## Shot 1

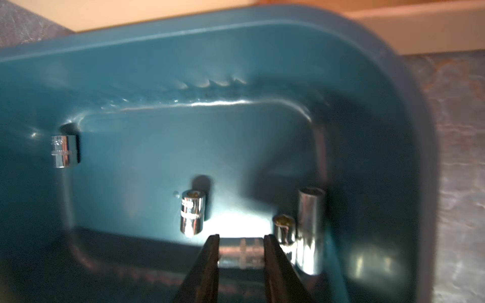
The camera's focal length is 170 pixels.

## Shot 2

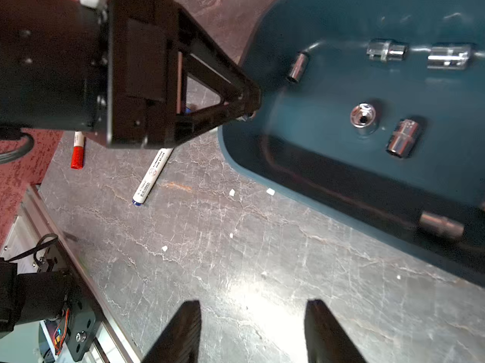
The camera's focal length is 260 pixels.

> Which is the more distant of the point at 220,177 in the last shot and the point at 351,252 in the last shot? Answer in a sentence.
The farther one is the point at 220,177 in the last shot.
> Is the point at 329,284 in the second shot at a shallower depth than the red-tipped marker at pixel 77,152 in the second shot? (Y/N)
Y
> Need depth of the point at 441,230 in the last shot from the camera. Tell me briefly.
About 174 mm from the camera.
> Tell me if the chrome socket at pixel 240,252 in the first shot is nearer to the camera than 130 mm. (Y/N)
Y
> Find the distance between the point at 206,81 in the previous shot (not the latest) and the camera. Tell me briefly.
Somewhere near 101 mm.
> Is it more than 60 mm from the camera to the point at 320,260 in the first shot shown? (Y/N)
Y
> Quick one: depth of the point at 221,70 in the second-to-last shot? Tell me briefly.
86 mm.
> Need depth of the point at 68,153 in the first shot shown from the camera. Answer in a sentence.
It's 144 mm away.
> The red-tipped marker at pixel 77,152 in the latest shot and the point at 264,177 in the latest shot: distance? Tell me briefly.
Roughly 438 mm.
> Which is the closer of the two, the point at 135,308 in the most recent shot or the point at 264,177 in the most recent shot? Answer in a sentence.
I'd say the point at 264,177 in the most recent shot.
